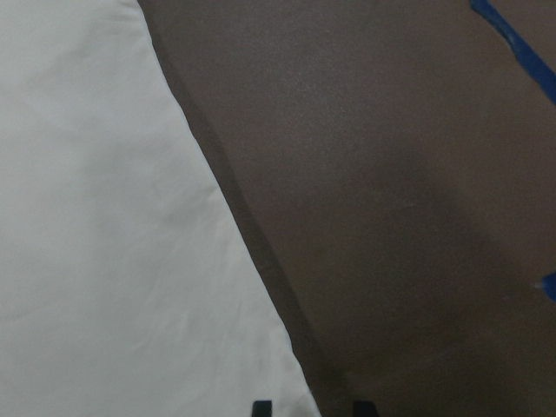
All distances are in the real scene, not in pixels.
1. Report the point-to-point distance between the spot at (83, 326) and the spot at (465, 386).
About 168 millimeters
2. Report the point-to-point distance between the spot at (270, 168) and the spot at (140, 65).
About 110 millimeters
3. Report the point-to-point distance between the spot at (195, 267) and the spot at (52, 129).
About 129 millimeters
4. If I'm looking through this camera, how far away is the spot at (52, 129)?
About 237 millimeters
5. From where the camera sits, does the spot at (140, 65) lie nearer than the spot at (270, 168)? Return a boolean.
False
